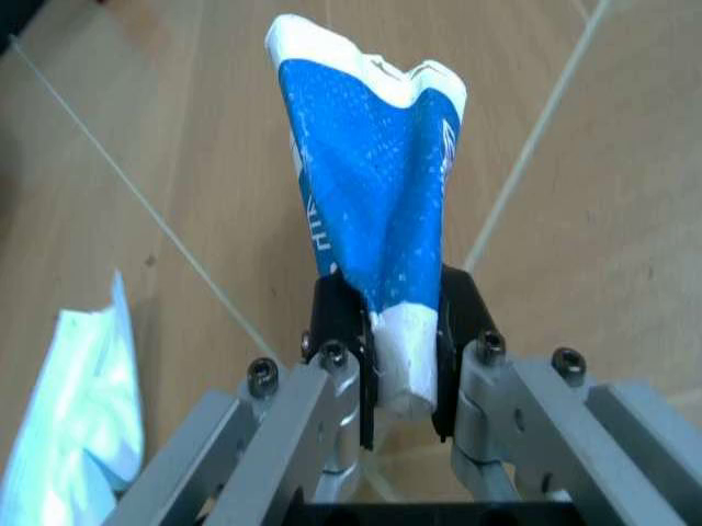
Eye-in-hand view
Give me the depth of the packet at (373, 196). Report lengths in mm.
Answer: 118
Tell which is farther away: the spot at (21, 218) or the spot at (230, 94).
Answer: spot at (21, 218)
The spot at (513, 209) and the spot at (55, 59): which one is nearer to the camera?
Answer: spot at (513, 209)
what depth is the spot at (82, 147) at
Report lengths in mm.
Answer: 379
Next, the distance between the packet at (373, 196) and the spot at (513, 209). Report lengths in mm.
Answer: 89
How far away does the spot at (452, 347) sit from the point where this was shot? Report lengths in mm.
Answer: 92
